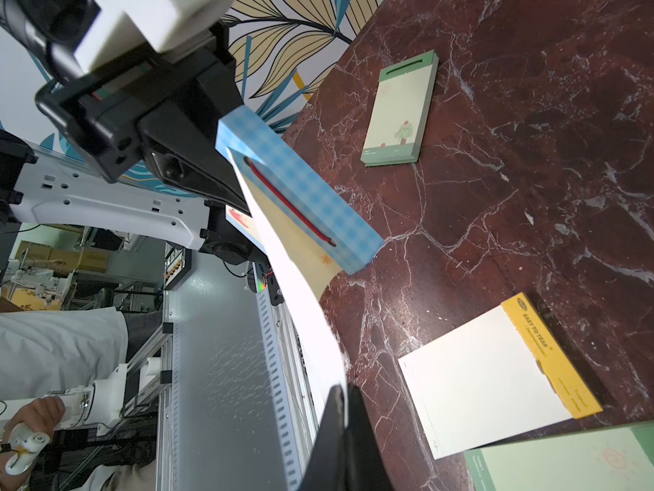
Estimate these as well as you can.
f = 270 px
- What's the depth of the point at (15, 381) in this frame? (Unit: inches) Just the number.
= 32.9
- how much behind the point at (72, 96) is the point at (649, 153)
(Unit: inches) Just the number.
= 3.2
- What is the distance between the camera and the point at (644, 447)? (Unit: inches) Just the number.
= 6.8
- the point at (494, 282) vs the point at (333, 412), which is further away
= point at (494, 282)
